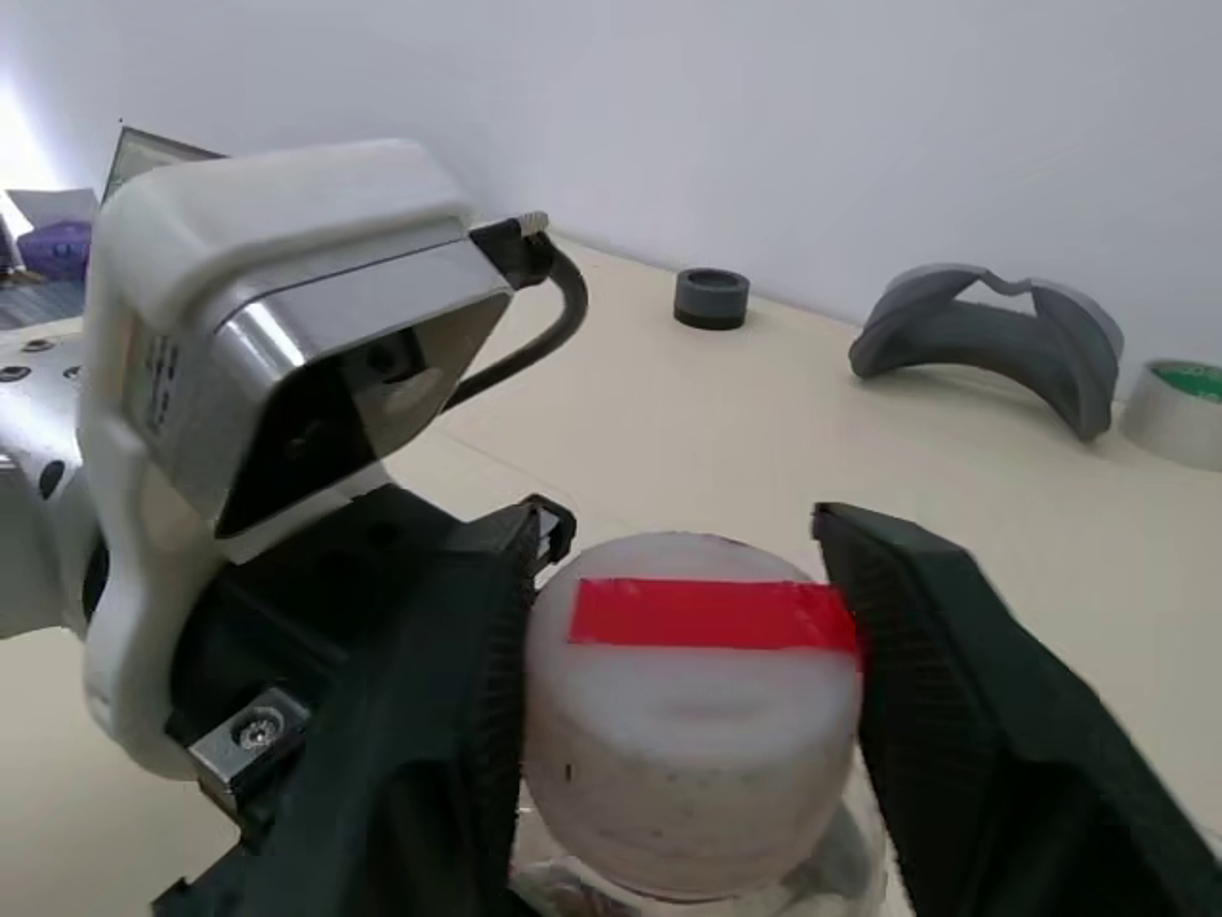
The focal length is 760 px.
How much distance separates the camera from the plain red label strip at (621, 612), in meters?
0.082 m
